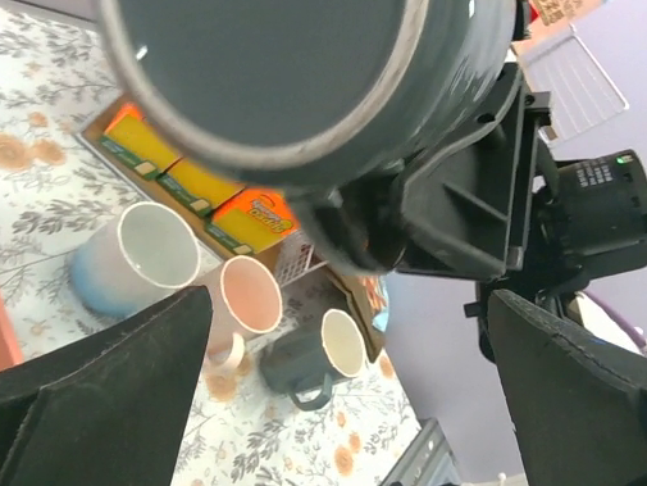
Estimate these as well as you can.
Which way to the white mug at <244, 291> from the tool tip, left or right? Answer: left
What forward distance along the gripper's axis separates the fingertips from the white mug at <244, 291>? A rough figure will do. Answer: 0.23 m
